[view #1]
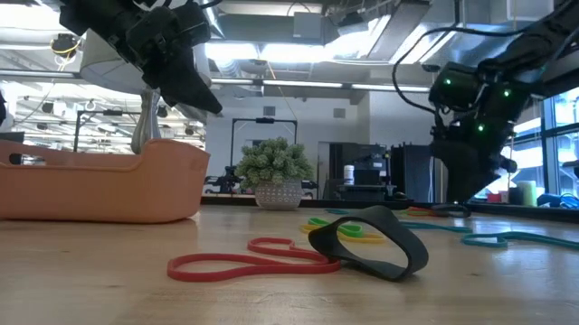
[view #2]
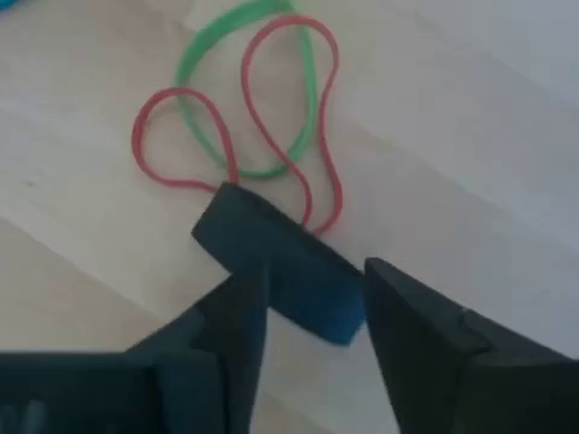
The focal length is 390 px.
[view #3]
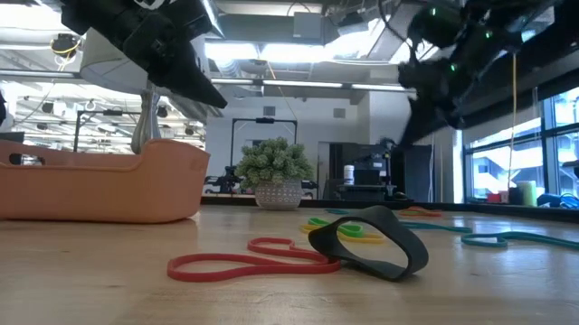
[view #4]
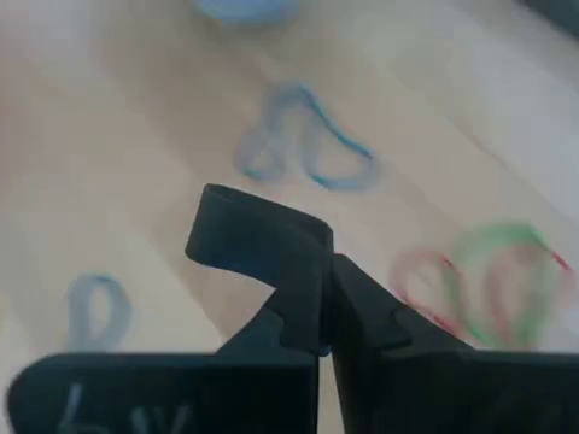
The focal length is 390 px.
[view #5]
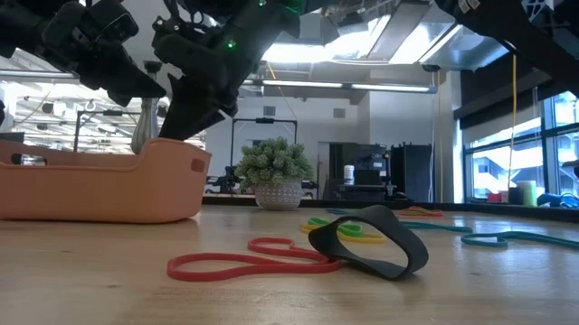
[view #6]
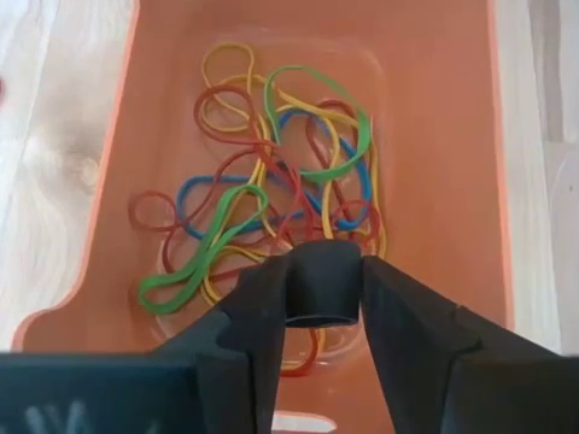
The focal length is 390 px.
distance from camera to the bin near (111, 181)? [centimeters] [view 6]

15.2

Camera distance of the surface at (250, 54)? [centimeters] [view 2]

14.4

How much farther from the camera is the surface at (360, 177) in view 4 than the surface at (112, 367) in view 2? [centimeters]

20.9

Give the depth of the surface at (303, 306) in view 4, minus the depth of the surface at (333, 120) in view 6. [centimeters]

-14.1

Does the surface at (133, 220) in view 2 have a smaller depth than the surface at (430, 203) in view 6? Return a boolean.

true

